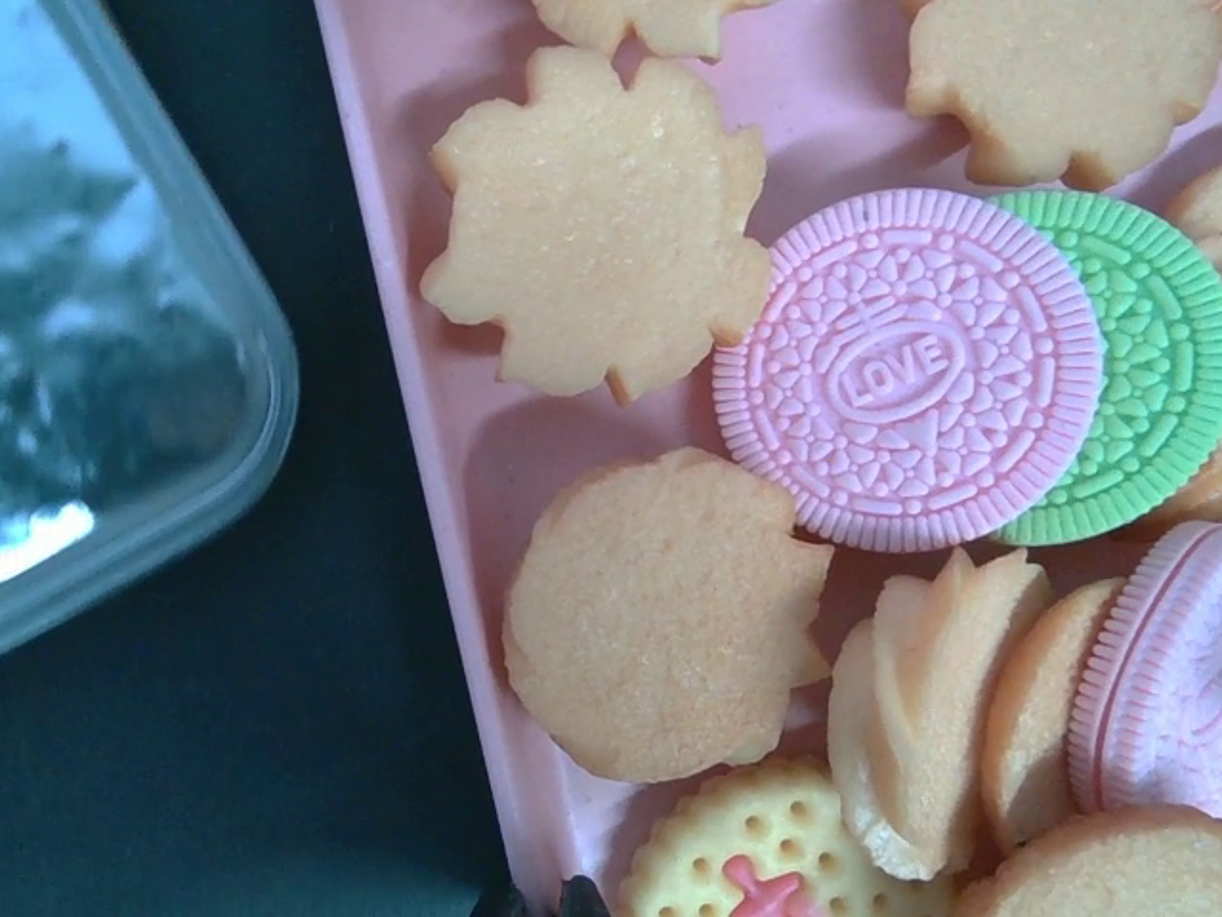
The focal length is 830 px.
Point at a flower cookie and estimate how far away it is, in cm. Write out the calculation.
Location: (600, 258)
Opposite edges: (585, 391), (612, 69)
Size in the image = √((612 − 585)² + (391 − 69)²) = 323 px
True size ≈ 4.1 cm
Depth = focal length × true size ÷ size in the image = 830 × 4.1 ÷ 323 = 10.5 cm
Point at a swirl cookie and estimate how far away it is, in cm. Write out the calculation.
Location: (1068, 81)
Opposite edges: (907, 95), (1207, 95)
Size in the image = 1207 − 907 = 300 px
True size ≈ 4.0 cm
Depth = focal length × true size ÷ size in the image = 830 × 4.0 ÷ 300 = 11.1 cm
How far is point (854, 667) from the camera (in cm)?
9.8
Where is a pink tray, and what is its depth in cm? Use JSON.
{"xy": [426, 56], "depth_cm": 11.1}
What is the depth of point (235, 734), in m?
0.111
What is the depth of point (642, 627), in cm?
10.1
